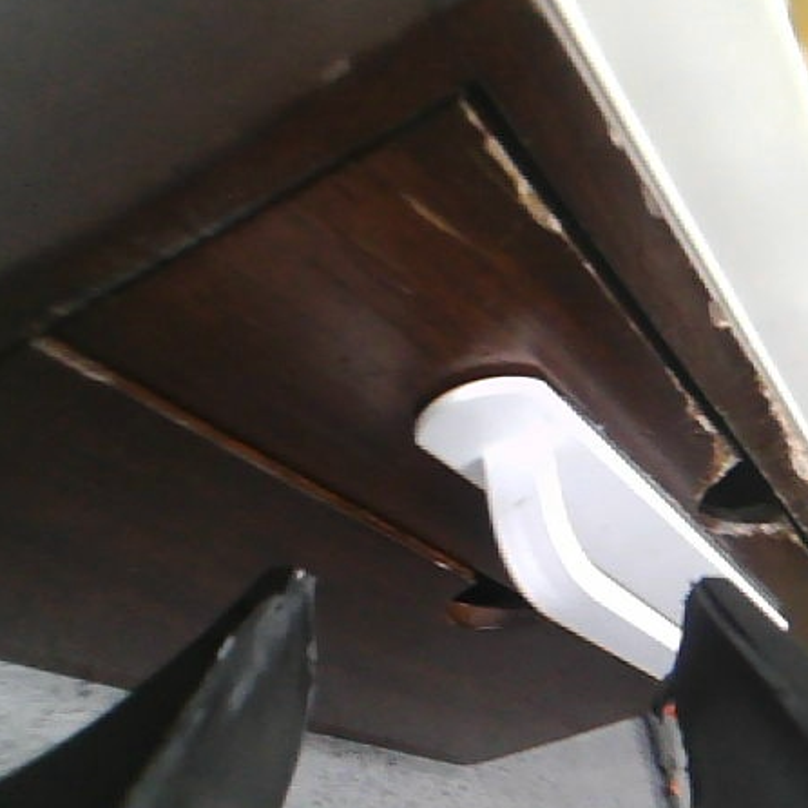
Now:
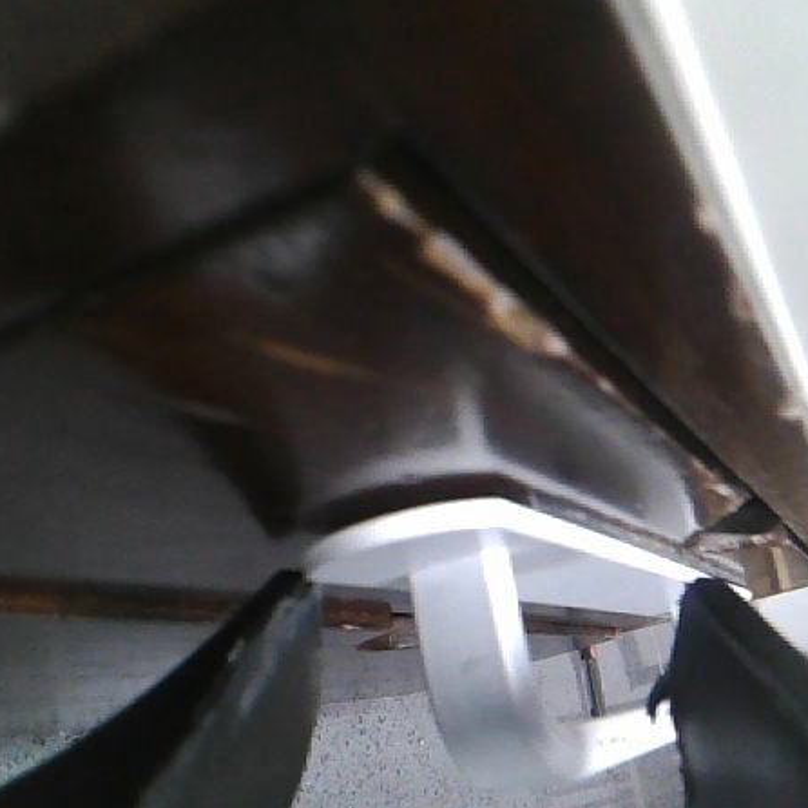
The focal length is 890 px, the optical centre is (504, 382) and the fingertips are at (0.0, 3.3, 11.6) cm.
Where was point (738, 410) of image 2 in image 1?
[677, 306]
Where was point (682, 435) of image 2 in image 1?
[652, 337]
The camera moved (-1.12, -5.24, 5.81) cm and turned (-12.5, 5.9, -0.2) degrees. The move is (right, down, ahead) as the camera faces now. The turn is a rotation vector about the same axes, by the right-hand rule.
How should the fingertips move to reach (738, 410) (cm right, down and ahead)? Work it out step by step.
In image 1: (677, 306)
Lens distortion: small
Corrected for the turn = (677, 306) rotated by (12.5, -5.9, 0.2) degrees = (589, 106)
Parallax in y = 106 − 410 = -304 px
Pixels from centre = 106 − 382 = -276 px
Depth = (focal length × move down − pixels from centre × move ahead) / parallax = (890 × (-5.24) − (-276) × 5.81) / (-304) = (-4663.6 − (-1603.56)) / (-304) = -3060.04 / (-304) = 10.1 cm
Right of the camera = (x − centre x) × depth / focal length = (738 − 504) × 10.1 / 890 = 2.7 cm
Down from the camera = (y − centre y) × depth / focal length = (410 − 382) × 10.1 / 890 = 0.3 cm
Offset = (right, down, depth) − fingertips = (2.7, 0.3, 10.1) − (0.0, 3.3, 11.6) = (2.7, -3.0, -1.5) cm
Is that point where the fingertips would close? no
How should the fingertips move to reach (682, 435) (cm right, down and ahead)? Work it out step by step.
In image 1: (652, 337)
Lens distortion: small
Corrected for the turn = (652, 337) rotated by (12.5, -5.9, 0.2) degrees = (563, 139)
Parallax in y = 139 − 435 = -296 px
Pixels from centre = 139 − 382 = -243 px
Depth = (focal length × move down − pixels from centre × move ahead) / parallax = (890 × (-5.24) − (-243) × 5.81) / (-296) = (-4663.6 − (-1411.83)) / (-296) = -3251.77 / (-296) = 11.0 cm
Right of the camera = (x − centre x) × depth / focal length = (682 − 504) × 11.0 / 890 = 2.2 cm
Down from the camera = (y − centre y) × depth / focal length = (435 − 382) × 11.0 / 890 = 0.7 cm
Offset = (right, down, depth) − fingertips = (2.2, 0.7, 11.0) − (0.0, 3.3, 11.6) = (2.2, -2.6, -0.6) cm
Is that point where the fingertips would close? no
